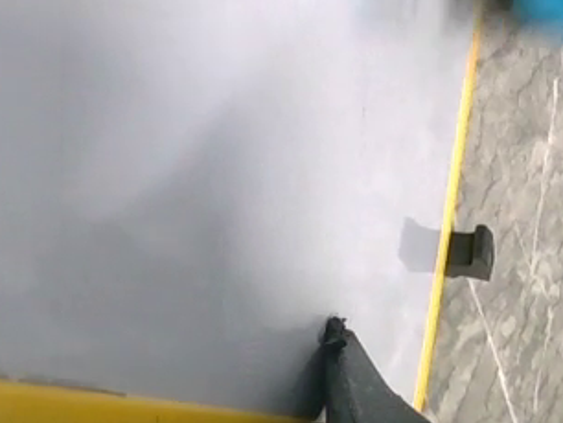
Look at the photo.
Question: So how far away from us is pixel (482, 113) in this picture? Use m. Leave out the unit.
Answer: 0.308

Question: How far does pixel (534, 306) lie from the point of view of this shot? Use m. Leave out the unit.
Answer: 0.309

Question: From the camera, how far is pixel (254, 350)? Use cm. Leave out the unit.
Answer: 12.2

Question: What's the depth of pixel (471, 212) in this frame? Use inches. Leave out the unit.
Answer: 11.7

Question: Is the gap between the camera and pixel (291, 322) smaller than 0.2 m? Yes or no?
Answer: yes

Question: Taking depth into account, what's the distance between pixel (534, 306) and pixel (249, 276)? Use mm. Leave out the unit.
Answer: 220

